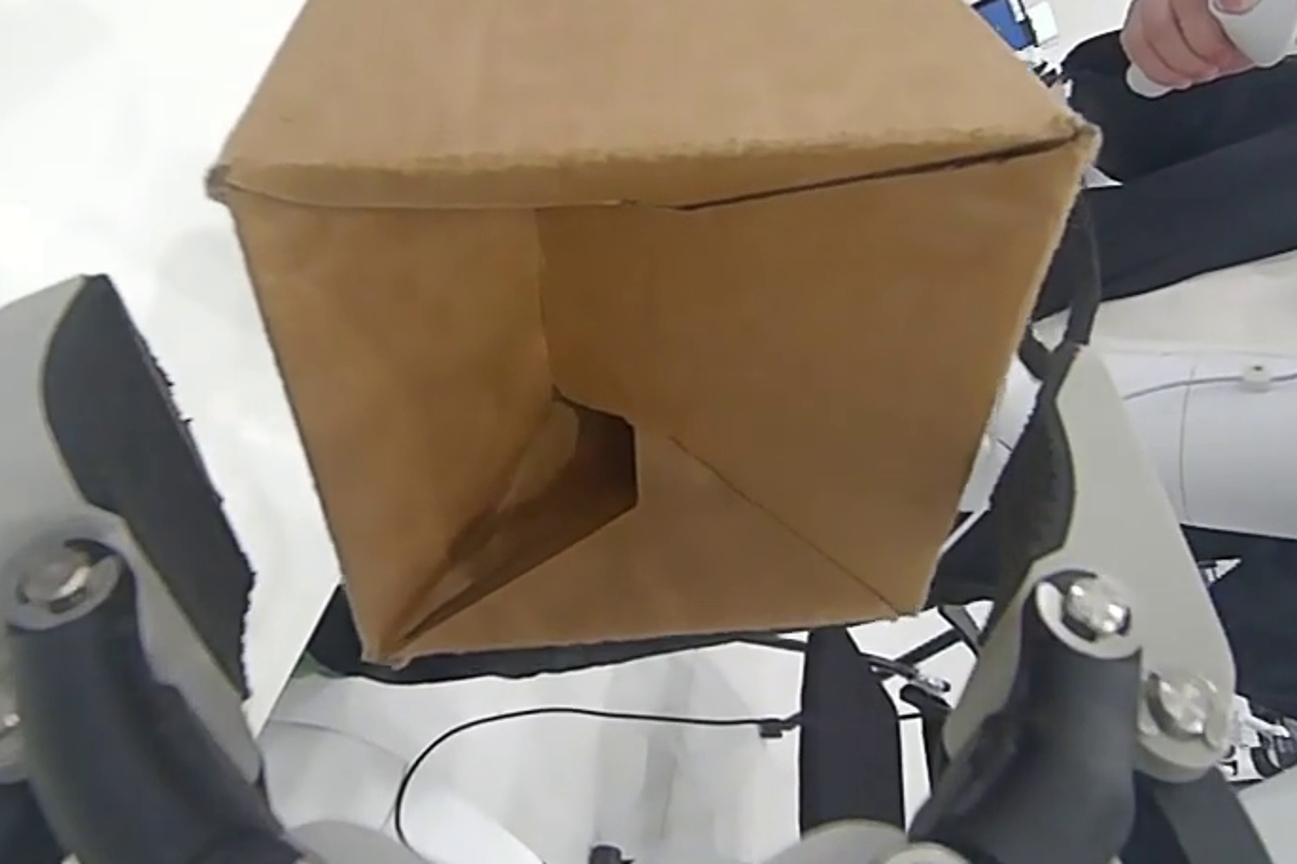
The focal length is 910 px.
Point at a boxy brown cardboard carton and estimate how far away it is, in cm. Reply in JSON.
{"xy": [721, 91], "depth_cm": 9.0}
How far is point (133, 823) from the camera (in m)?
0.06
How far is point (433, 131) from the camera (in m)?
0.09
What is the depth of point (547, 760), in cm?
156.7
